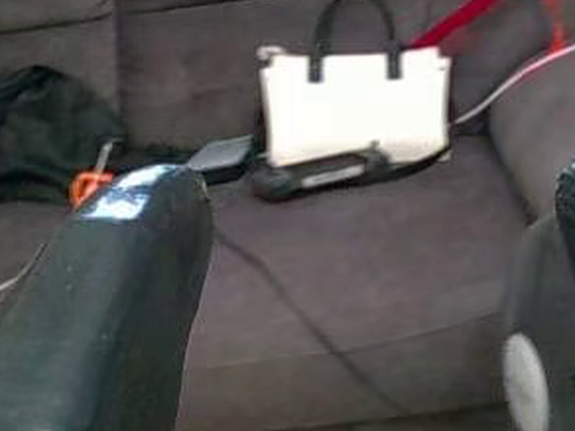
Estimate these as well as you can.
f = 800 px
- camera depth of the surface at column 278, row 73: 125 cm.
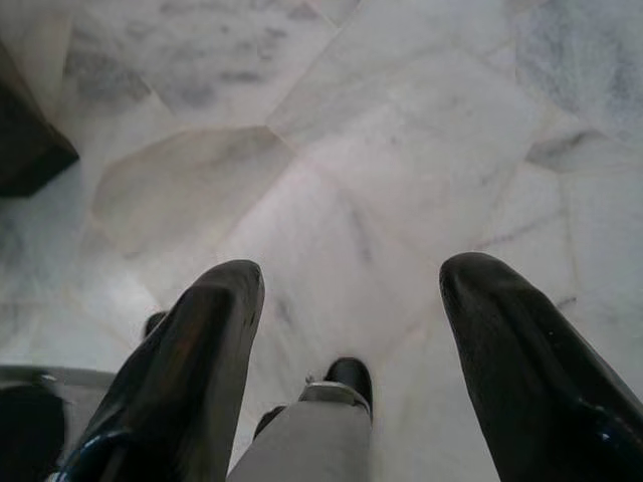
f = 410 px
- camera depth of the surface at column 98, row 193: 72 cm.
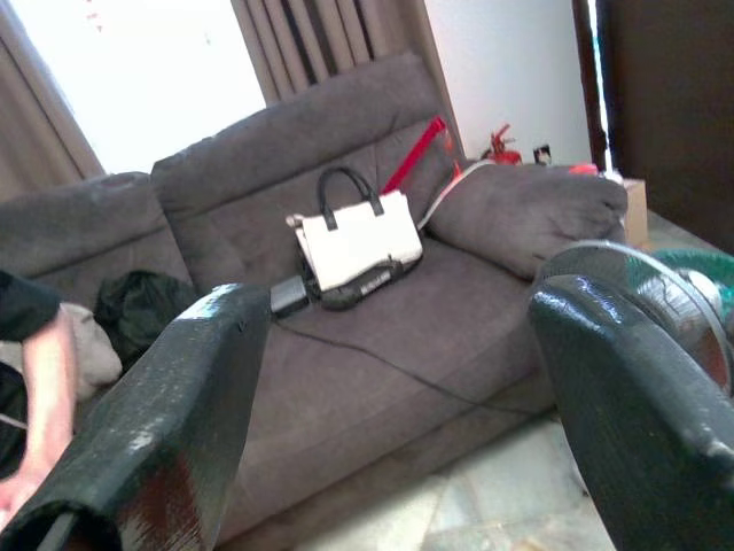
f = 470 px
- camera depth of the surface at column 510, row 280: 96 cm.
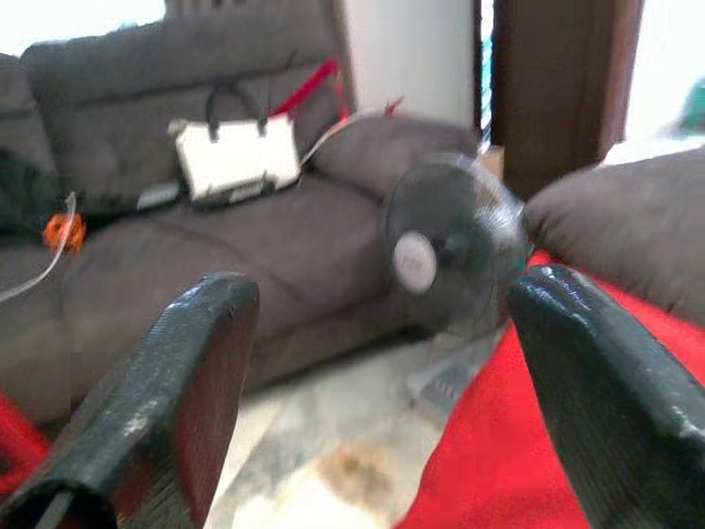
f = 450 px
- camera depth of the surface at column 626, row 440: 6 cm.
